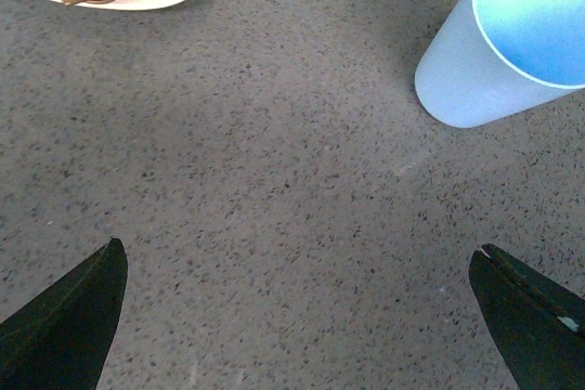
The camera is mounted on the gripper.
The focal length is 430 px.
The cup at pixel (518, 46) — how much sideways and how much up or down to line up? Answer: Right: 0.148m / up: 0.004m
Given the gripper's current pointing direction, how far ahead of the fingertips is the cup at pixel (518, 46)? Answer: Roughly 0.181m
